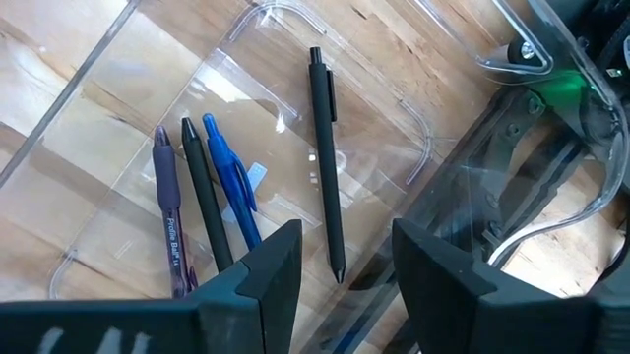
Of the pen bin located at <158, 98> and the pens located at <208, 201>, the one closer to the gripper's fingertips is the pens.
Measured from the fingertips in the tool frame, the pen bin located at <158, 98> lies 4.0 inches left, 1.4 inches up and 3.3 inches forward.
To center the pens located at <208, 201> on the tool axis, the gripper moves 3.0 inches left and 0.8 inches down.
